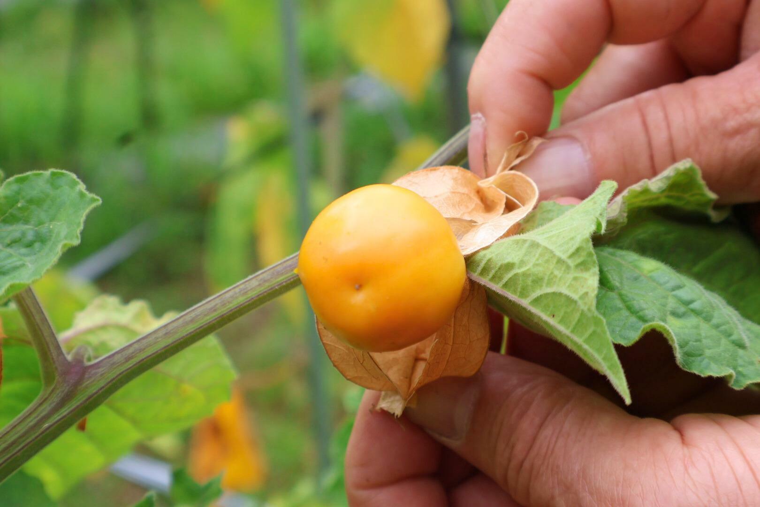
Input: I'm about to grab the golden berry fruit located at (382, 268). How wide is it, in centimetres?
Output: 1.8
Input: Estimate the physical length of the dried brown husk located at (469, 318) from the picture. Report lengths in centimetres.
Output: 3.9
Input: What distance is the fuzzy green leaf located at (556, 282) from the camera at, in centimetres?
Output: 11.8
